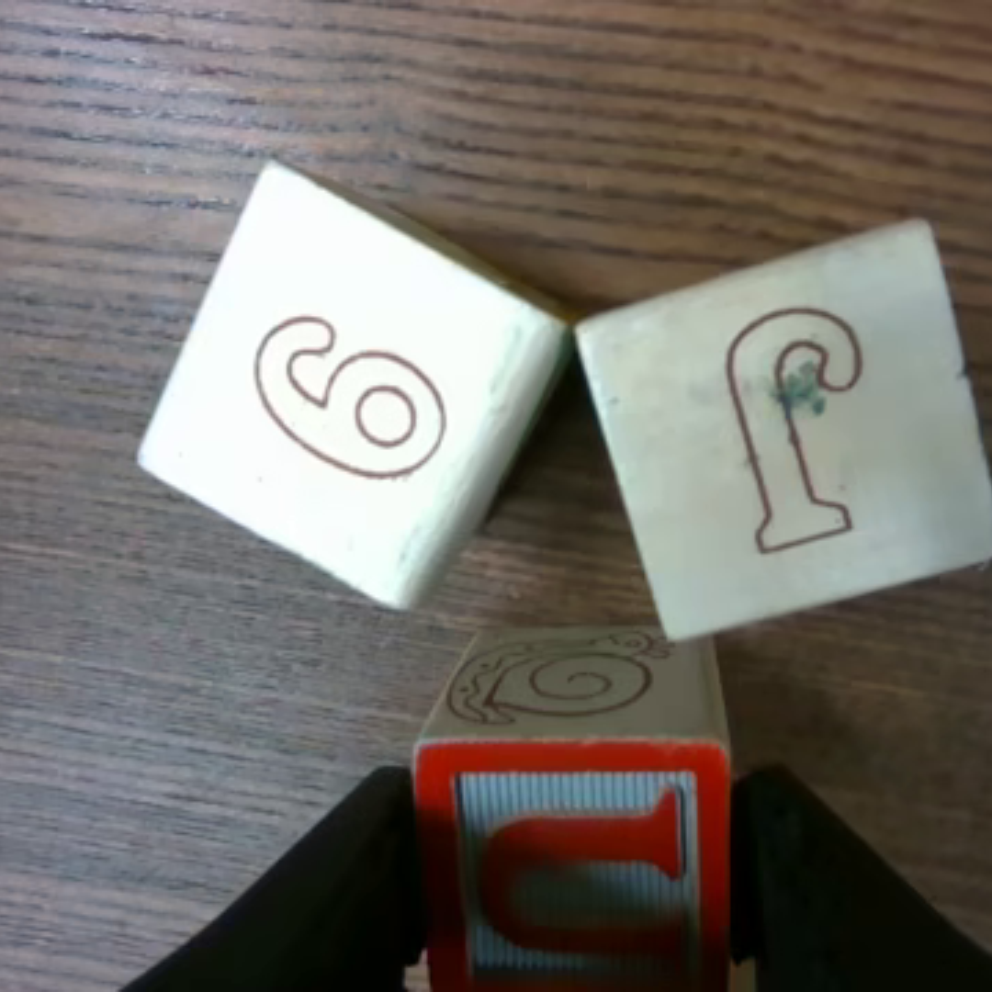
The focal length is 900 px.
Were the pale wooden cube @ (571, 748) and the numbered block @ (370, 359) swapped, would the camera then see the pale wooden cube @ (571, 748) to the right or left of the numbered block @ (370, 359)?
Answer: Left
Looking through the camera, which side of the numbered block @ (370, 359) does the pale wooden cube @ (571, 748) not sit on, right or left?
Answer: Left
